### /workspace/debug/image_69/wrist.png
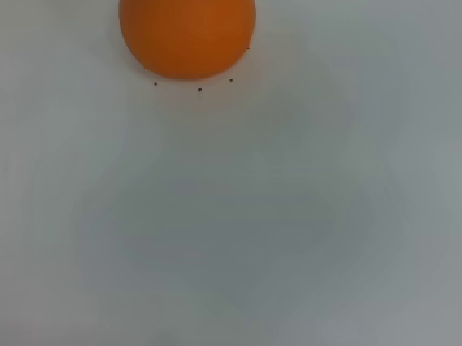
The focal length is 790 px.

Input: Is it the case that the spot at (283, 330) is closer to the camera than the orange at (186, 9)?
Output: yes
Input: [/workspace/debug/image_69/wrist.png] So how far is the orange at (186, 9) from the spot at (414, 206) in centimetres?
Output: 17.3 centimetres
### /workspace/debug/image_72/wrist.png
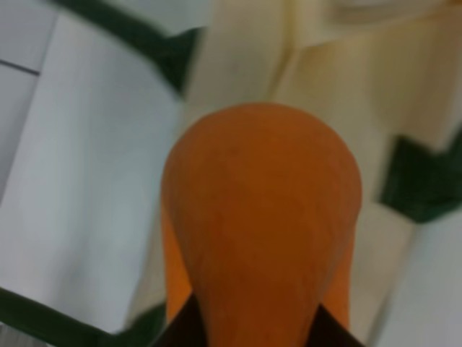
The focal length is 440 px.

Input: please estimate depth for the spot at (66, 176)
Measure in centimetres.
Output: 57.1 centimetres
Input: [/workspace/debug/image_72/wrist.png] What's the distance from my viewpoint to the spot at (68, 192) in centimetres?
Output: 56.6 centimetres
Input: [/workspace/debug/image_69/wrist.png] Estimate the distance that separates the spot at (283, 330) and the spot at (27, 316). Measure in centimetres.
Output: 12.7 centimetres
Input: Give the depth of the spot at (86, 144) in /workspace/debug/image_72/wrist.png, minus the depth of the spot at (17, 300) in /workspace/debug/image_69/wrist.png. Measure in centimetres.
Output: 15.0 centimetres
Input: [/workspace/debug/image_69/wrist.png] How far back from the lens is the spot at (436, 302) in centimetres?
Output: 40.2 centimetres
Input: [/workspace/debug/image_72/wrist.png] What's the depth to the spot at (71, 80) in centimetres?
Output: 58.9 centimetres
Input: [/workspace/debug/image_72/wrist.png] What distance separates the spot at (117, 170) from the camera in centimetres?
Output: 52.6 centimetres
